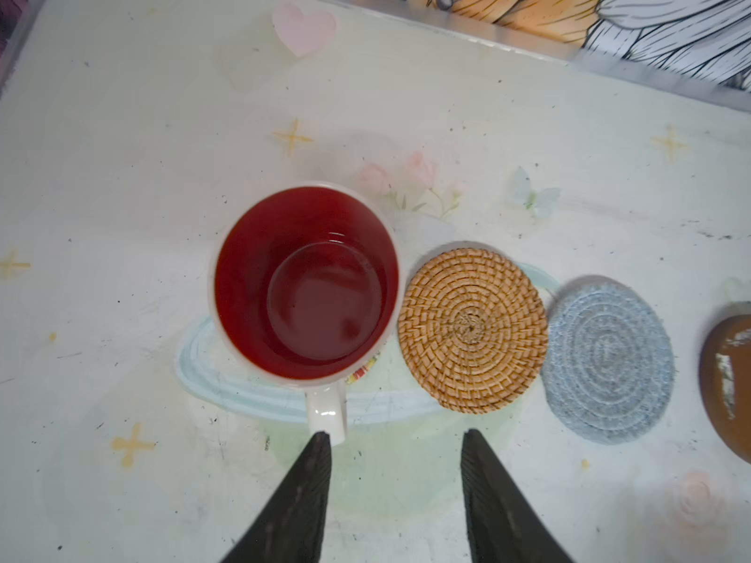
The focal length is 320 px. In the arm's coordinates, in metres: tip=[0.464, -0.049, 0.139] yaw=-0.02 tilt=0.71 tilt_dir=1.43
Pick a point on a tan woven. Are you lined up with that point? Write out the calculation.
Tan woven: pixel (473, 319)
Going straight down, the gripper lands at: (375, 398)
Offset right in the picture ≈ 0.070 m
Offset up in the picture ≈ 0.049 m
Picture right, in the arm's axes = (cos(yaw), sin(yaw)) = (cos(-0.02), sin(-0.02)) = (1.000, -0.020)
Picture up, in the arm's axes = (-sin(yaw), cos(yaw)) = (0.020, 1.000)
Move = offset right · picture right + offset up · picture up = 0.070 · (1.000, -0.020) + 0.049 · (0.020, 1.000) = (0.071, 0.048) m
Goal = tip + move = (0.464, -0.049) + (0.071, 0.048) = (0.535, -0.001) m
Length of the move = √(0.071² + 0.048²) = 0.086 m
Lined up (within 0.02 m)? 0.086 ≥ 0.02, so no
